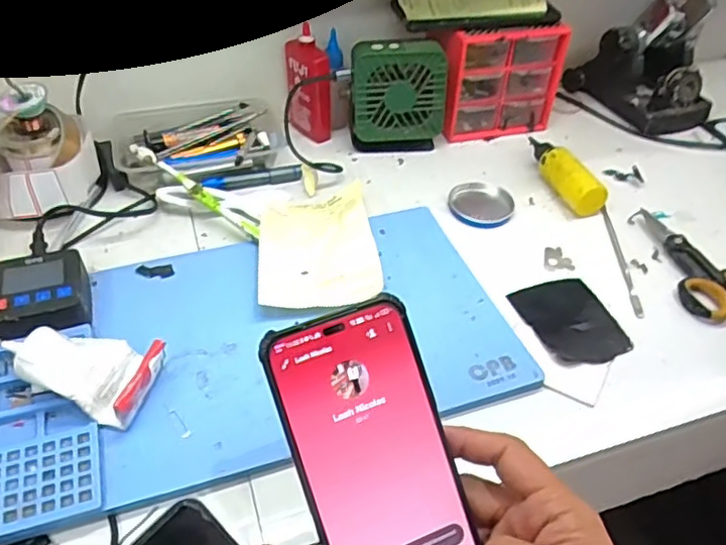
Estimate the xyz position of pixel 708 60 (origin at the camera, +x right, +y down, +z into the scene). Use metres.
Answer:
(0.537, -0.330, 0.967)

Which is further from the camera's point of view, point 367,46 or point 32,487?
point 367,46

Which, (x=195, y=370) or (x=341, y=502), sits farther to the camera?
(x=195, y=370)

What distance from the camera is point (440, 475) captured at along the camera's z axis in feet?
1.056

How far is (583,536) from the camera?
28.2 centimetres

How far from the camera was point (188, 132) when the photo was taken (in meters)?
0.668

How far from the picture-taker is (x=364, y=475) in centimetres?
31.5

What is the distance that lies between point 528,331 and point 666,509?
0.727 meters

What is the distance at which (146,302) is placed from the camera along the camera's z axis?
0.509 metres

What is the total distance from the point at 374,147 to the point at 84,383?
1.357 ft

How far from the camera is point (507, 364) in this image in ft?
1.547

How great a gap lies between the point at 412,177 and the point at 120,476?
415 mm

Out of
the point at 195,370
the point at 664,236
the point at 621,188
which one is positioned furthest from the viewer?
the point at 621,188

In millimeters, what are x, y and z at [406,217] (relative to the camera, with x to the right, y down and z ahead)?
(42, -53, 598)

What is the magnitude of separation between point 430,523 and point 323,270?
0.255 metres

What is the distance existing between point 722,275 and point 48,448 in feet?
1.816

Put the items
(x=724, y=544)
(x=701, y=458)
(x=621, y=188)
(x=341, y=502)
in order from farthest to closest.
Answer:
(x=724, y=544)
(x=621, y=188)
(x=701, y=458)
(x=341, y=502)

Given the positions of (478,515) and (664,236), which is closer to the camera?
(478,515)

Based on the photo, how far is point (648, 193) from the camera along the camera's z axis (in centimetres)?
66.3

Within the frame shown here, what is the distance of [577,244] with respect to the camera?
589mm

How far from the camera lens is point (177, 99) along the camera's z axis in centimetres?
70.2

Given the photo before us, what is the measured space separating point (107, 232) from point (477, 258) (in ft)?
1.125

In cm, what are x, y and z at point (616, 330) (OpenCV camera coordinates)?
(20.9, 4.8, 51.2)
